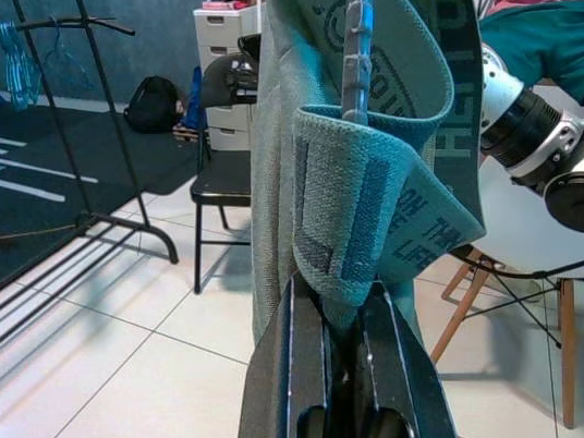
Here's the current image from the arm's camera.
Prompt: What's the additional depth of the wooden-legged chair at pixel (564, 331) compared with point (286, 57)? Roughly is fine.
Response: 78 centimetres

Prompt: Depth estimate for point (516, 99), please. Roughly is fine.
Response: 35 centimetres

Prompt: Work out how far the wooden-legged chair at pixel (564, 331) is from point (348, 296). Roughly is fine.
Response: 103 centimetres

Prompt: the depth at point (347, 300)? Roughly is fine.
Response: 7 centimetres

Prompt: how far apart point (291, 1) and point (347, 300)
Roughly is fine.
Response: 9 centimetres

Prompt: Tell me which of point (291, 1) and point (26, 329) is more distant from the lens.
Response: Point (26, 329)

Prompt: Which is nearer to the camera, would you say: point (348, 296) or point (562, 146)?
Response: Point (348, 296)

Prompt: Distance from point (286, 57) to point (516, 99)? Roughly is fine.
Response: 29 centimetres

